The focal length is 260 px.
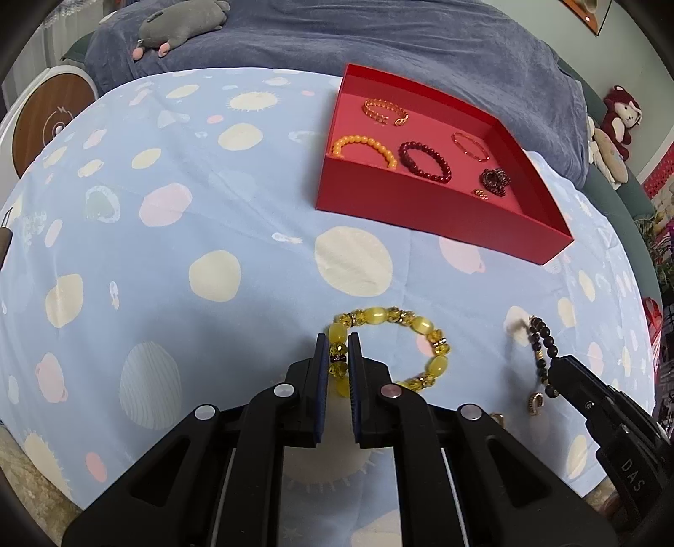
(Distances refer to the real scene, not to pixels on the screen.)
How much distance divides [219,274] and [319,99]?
0.266 meters

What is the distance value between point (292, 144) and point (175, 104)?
201 millimetres

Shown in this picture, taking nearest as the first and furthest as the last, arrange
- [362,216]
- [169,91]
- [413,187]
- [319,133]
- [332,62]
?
[413,187]
[362,216]
[319,133]
[169,91]
[332,62]

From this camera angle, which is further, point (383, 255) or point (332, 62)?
point (332, 62)

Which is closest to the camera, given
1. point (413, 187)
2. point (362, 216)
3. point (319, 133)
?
point (413, 187)

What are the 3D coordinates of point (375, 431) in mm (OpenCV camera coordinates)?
(11, 46, 65)

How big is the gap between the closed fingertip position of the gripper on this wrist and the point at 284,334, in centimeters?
3.0

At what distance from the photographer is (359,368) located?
0.091 metres

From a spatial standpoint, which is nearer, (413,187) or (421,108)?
(413,187)

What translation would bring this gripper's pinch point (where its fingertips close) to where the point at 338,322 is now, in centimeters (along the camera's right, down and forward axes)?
(0.1, -0.7, 1.4)

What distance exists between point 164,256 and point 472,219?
217 mm

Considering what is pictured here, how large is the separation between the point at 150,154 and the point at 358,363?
0.261 meters

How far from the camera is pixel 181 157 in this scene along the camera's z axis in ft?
0.617

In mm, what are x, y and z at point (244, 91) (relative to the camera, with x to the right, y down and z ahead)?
(-126, -244, 269)

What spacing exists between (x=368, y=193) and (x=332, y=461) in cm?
16.1

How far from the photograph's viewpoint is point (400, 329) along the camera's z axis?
150 millimetres

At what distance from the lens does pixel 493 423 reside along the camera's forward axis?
0.186 feet

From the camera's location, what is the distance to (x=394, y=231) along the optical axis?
18.7 cm

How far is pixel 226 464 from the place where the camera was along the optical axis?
0.060 m

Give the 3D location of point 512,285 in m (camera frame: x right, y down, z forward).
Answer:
(0.150, 0.011, 0.187)

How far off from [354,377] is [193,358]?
3.51 inches

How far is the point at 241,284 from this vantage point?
14.5 cm

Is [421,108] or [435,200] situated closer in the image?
[435,200]

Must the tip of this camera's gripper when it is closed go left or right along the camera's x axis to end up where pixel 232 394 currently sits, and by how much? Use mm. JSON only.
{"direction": "left", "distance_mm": 54}

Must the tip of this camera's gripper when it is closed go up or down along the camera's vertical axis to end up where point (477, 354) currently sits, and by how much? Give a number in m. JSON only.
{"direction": "down", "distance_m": 0.019}

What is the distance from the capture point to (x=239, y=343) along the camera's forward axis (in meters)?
0.128

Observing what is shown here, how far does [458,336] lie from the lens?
155 millimetres
